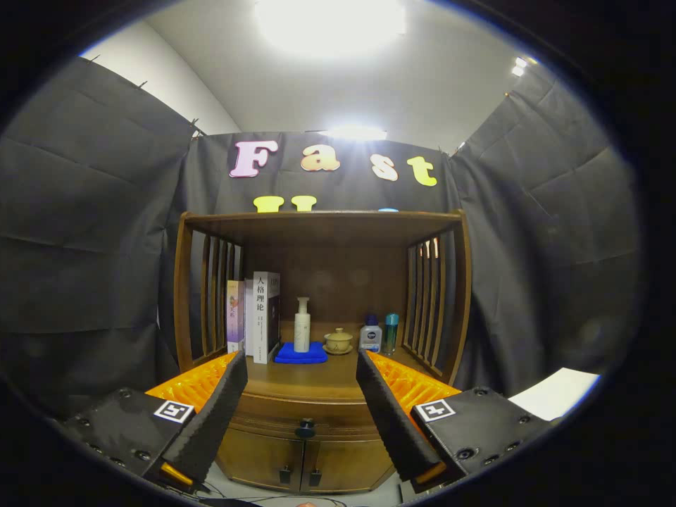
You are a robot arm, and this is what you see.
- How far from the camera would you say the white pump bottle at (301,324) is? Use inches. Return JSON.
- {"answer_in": 23}
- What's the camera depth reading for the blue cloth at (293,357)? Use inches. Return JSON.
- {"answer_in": 20}
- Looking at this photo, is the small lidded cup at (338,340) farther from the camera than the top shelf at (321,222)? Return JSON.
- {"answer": true}
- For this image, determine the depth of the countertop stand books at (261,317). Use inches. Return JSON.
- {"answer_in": 20}
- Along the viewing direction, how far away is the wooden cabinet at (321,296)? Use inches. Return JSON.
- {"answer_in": 28}
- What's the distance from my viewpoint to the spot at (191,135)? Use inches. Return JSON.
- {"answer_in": 47}
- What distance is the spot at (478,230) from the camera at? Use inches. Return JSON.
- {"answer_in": 43}
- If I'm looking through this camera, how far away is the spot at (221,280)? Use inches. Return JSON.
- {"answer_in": 22}
